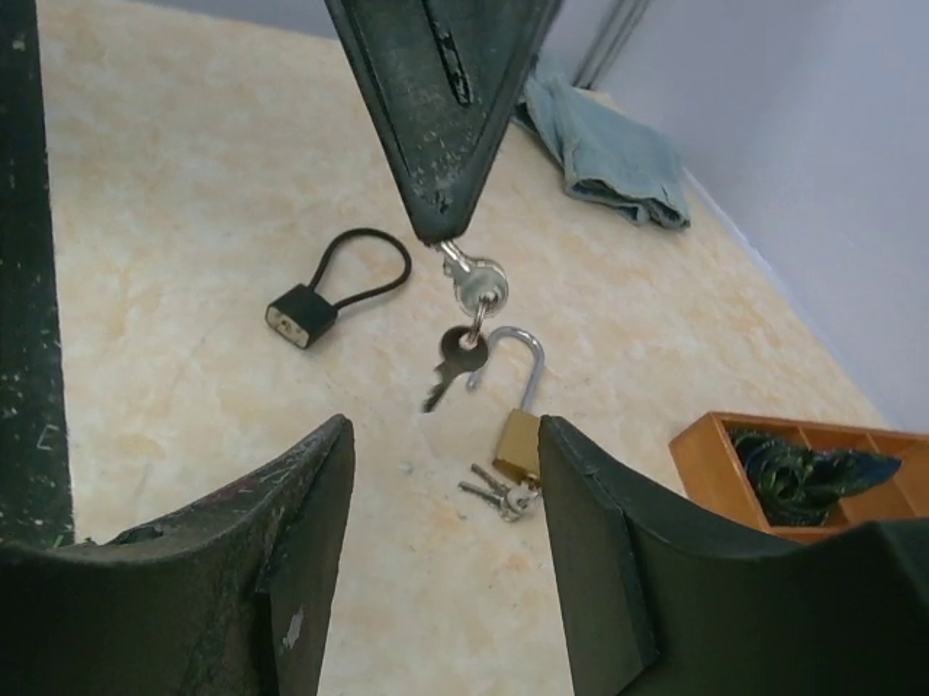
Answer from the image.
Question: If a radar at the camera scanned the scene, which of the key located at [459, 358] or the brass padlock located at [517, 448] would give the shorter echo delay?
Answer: the key

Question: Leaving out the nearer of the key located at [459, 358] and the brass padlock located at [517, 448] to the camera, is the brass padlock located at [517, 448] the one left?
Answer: yes

